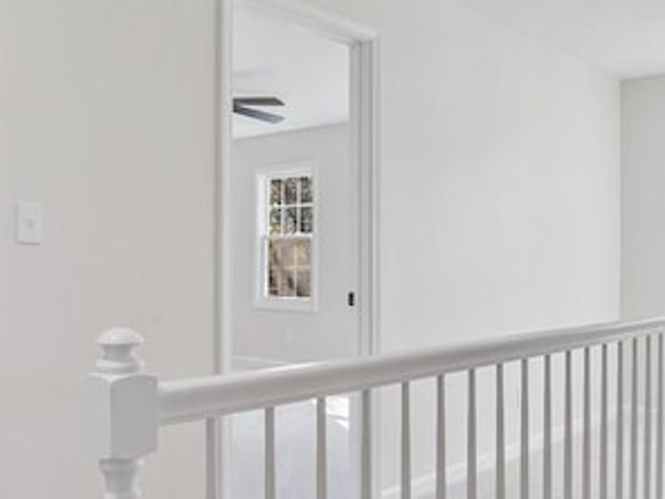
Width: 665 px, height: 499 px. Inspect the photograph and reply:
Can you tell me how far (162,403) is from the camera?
107 cm

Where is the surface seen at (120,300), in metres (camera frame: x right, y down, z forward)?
(-0.66, 0.16, 2.34)

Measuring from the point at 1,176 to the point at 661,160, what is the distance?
4430 mm

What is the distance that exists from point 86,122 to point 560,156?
128 inches

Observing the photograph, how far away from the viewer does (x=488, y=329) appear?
398 cm

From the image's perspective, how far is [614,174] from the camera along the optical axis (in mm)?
5287

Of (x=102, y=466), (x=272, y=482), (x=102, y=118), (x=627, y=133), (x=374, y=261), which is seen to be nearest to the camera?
(x=102, y=466)

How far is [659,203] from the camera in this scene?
5162 millimetres

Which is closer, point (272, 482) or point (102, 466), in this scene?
point (102, 466)

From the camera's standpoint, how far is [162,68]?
8.08 ft

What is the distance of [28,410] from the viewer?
2156 mm

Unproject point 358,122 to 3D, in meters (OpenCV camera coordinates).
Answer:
(0.11, -0.55, 3.30)

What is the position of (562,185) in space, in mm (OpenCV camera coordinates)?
(1450, -402, 4713)

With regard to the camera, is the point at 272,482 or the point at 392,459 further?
the point at 392,459

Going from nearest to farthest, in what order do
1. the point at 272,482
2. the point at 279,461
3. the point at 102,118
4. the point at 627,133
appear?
the point at 272,482, the point at 102,118, the point at 279,461, the point at 627,133

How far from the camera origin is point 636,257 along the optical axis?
5.27 metres

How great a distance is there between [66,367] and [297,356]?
5018 millimetres

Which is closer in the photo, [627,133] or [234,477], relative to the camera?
[234,477]

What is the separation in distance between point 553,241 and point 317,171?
2976 mm

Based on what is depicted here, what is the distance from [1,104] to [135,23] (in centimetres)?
52

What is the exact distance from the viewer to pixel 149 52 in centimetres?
243

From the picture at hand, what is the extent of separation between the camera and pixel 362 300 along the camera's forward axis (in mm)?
3279

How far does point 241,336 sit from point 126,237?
539 cm
